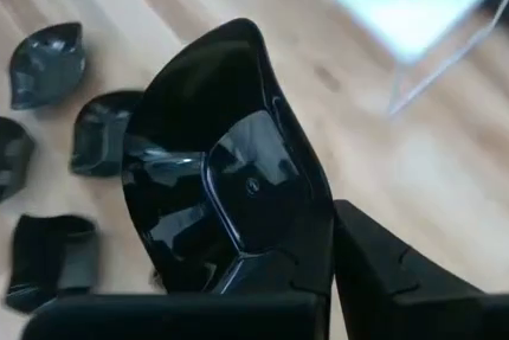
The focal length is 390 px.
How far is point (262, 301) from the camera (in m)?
0.035
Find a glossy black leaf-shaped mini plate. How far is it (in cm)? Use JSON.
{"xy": [49, 62], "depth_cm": 39.7}
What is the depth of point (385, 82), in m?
0.367
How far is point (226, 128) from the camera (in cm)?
12.6
